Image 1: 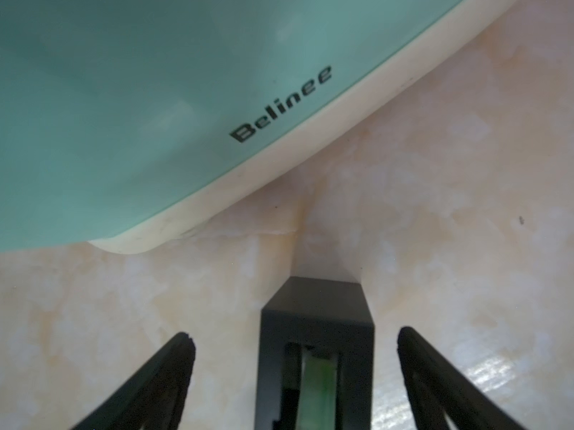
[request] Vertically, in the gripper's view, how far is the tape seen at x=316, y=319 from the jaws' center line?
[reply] up by 12 millimetres
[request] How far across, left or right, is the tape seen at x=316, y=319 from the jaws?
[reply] right by 8 millimetres
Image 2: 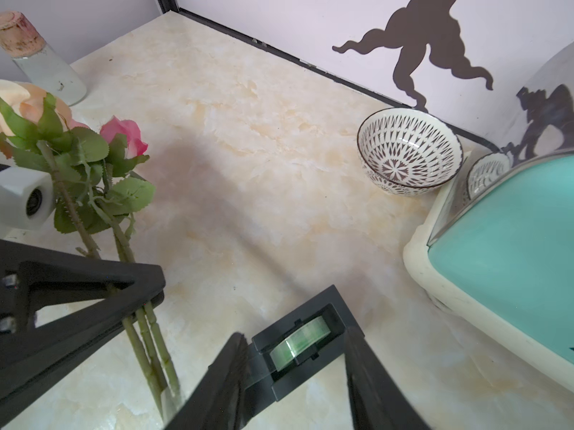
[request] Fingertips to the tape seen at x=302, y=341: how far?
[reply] 87 millimetres
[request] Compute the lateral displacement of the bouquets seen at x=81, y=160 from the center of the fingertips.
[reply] left by 180 millimetres
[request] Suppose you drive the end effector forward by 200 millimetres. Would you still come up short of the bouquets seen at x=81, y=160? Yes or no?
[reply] no
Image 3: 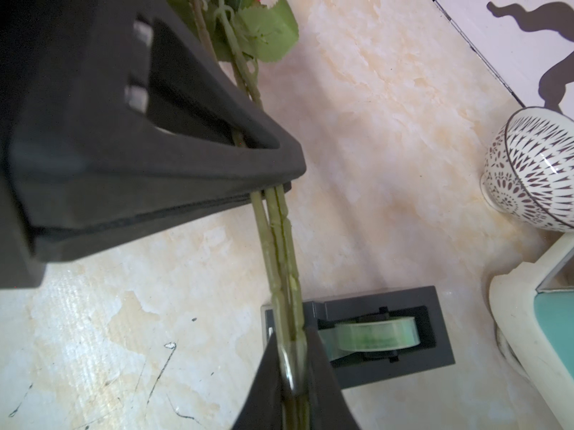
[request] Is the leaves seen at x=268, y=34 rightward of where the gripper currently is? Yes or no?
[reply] no
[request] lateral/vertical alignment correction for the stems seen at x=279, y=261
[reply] left by 6 millimetres; up by 33 millimetres
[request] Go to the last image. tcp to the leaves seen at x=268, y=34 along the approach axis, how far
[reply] 93 millimetres
